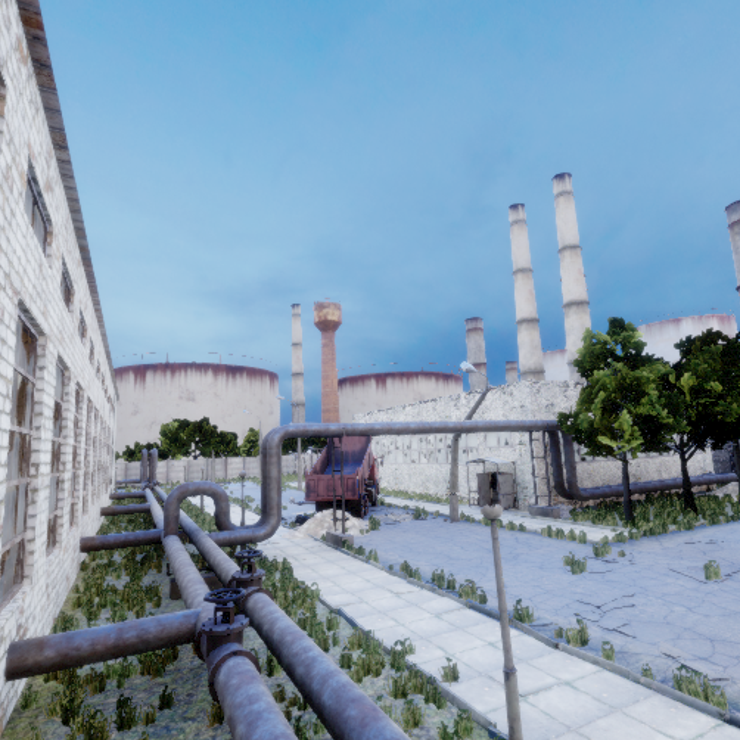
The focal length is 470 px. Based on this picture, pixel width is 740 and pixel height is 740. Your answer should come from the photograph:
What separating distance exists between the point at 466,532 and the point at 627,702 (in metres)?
15.3

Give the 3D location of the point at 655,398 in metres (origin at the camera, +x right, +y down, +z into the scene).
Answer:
(13.95, 1.44, 22.97)

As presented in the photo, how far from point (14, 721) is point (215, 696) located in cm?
403

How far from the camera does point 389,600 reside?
512 inches

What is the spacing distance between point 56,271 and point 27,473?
4.79 metres

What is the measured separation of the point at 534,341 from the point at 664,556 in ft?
134

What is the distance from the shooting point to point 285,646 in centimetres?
734

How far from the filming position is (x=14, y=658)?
7.57 m

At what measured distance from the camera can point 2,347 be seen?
270 inches

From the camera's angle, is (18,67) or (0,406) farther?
(18,67)

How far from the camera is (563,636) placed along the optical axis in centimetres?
1012

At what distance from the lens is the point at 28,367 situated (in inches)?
392

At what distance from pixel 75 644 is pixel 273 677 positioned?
3.49 m

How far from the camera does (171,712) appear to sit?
776 cm

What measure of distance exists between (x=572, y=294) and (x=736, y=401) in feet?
92.3

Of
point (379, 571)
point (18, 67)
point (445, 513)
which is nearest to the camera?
point (18, 67)

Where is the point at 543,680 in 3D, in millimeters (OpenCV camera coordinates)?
(3077, 5516, 8245)

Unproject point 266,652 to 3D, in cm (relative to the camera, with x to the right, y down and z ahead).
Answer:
(-222, 605, 997)

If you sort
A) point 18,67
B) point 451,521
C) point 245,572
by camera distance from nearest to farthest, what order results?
1. point 18,67
2. point 245,572
3. point 451,521

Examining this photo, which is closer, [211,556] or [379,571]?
[211,556]

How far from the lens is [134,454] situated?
72.5 metres

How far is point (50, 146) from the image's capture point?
10171mm

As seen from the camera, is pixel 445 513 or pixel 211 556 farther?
pixel 445 513
